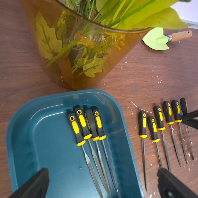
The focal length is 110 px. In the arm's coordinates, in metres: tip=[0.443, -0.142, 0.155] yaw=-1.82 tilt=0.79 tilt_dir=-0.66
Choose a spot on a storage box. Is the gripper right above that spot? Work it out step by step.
Storage box: pixel (15, 137)
Spot straight below the gripper: (75, 150)
Offset right in the image ≈ -0.088 m
Offset up in the image ≈ 0.026 m
Image right, in the arm's axes = (cos(yaw), sin(yaw)) = (cos(-1.82), sin(-1.82)) = (-0.247, -0.969)
Image up, in the arm's axes = (-sin(yaw), cos(yaw)) = (0.969, -0.247)
Move = offset right × image right + offset up × image up = -0.088 × (-0.247, -0.969) + 0.026 × (0.969, -0.247) = (0.047, 0.079) m
Goal = tip + move = (0.443, -0.142) + (0.047, 0.079) = (0.490, -0.063) m
Distance to move = √(0.047² + 0.079²) = 0.092 m
Lined up (within 0.02 m)? 0.092 ≥ 0.02, so no
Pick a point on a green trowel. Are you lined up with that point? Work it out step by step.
Green trowel: pixel (157, 40)
Spot straight below the gripper: (75, 150)
Offset right in the image ≈ 0.242 m
Offset up in the image ≈ 0.306 m
Image right, in the arm's axes = (cos(yaw), sin(yaw)) = (cos(-1.82), sin(-1.82)) = (-0.247, -0.969)
Image up, in the arm's axes = (-sin(yaw), cos(yaw)) = (0.969, -0.247)
Move = offset right × image right + offset up × image up = 0.242 × (-0.247, -0.969) + 0.306 × (0.969, -0.247) = (0.237, -0.310) m
Goal = tip + move = (0.443, -0.142) + (0.237, -0.310) = (0.680, -0.452) m
Distance to move = √(0.237² + (-0.310)²) = 0.390 m
Lined up (within 0.02 m)? 0.390 ≥ 0.02, so no
